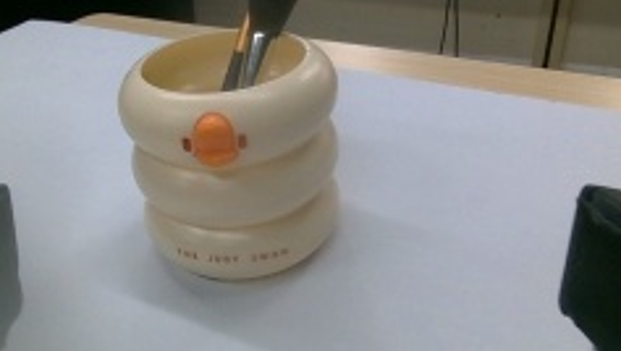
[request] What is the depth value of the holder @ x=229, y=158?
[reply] About 23 cm.
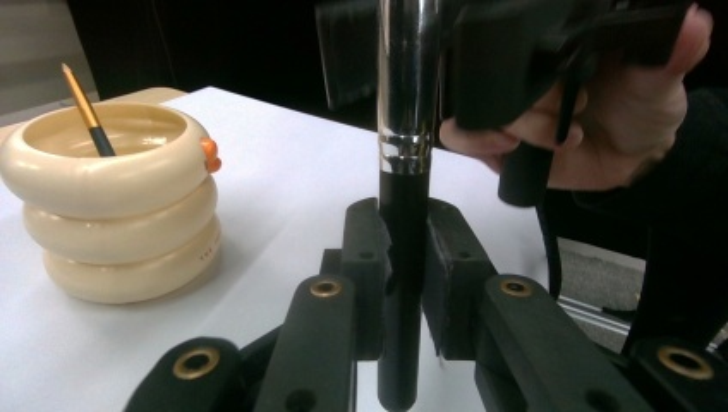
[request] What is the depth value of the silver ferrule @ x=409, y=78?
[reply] About 7 cm.
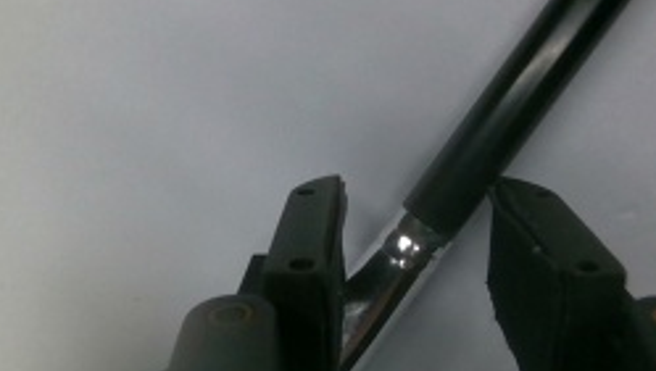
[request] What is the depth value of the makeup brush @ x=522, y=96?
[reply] About 10 cm.
